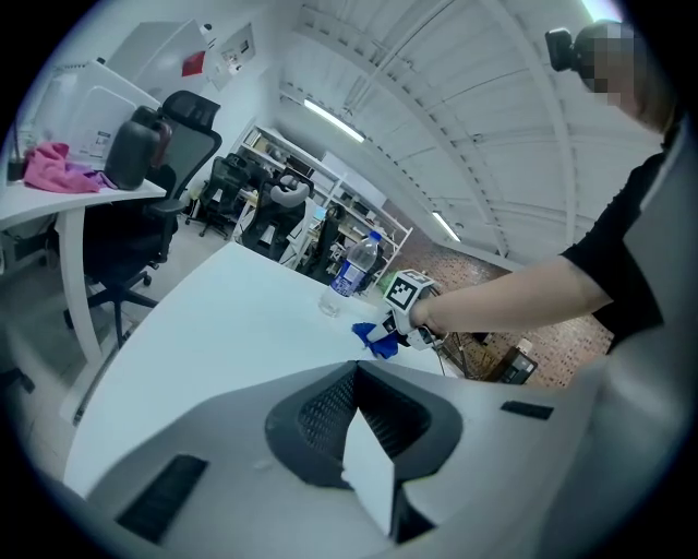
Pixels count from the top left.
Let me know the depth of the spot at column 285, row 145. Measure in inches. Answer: 105.4 in.
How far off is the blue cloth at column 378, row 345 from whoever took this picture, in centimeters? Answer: 36.4 cm.
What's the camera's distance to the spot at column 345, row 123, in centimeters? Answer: 206.7 cm.
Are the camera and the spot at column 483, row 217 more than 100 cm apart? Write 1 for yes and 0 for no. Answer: 1
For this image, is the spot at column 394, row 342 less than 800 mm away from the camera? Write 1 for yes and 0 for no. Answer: 1
